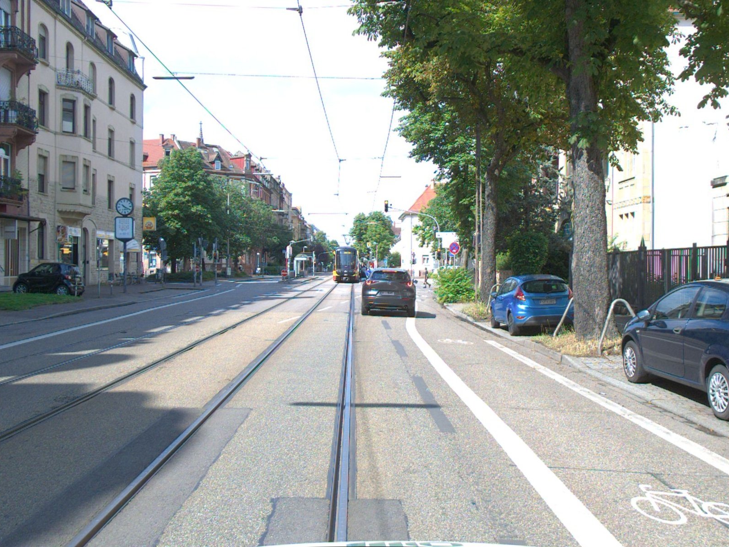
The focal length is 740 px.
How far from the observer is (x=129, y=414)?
25.3ft

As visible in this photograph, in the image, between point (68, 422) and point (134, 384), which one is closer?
point (68, 422)

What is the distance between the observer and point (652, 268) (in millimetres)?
22117

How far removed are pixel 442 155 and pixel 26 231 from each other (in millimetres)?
21969

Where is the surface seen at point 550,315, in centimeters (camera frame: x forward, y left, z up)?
(1805, -457, -98)

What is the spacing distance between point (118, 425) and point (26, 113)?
3376 centimetres

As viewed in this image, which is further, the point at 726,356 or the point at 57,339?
the point at 57,339

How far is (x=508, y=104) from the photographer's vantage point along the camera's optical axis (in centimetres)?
2375

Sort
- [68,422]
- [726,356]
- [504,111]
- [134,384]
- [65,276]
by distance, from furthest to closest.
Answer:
[65,276] > [504,111] > [134,384] > [726,356] > [68,422]

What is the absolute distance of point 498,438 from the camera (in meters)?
6.79

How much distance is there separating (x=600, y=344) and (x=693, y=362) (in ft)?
14.9

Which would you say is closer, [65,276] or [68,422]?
[68,422]

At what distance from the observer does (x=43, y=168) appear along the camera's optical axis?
4106 centimetres

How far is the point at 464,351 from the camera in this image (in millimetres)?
14339

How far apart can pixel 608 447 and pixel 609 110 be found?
10509 millimetres

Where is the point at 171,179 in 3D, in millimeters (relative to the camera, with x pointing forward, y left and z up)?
(78655, 20565, 9539)

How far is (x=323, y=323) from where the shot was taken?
20.3m

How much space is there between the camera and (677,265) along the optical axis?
66.9ft

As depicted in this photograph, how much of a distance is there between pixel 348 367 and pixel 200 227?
68.5 m

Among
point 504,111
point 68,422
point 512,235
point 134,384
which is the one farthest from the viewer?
point 512,235

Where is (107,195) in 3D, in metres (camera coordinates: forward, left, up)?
(51.27, 17.90, 5.15)

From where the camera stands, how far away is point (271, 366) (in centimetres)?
1150

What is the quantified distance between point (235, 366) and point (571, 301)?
8323mm
